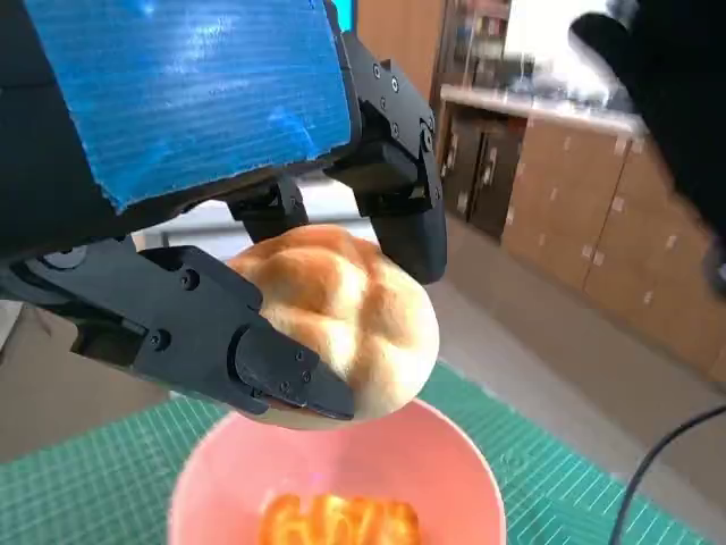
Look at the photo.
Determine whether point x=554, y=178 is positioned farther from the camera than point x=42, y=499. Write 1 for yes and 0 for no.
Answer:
1
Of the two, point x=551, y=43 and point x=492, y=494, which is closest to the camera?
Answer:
Closer: point x=492, y=494
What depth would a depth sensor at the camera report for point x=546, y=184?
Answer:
It's 2.33 m away.
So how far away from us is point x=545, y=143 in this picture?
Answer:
Its depth is about 2.32 m.
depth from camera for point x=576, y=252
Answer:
Approximately 2.19 m.
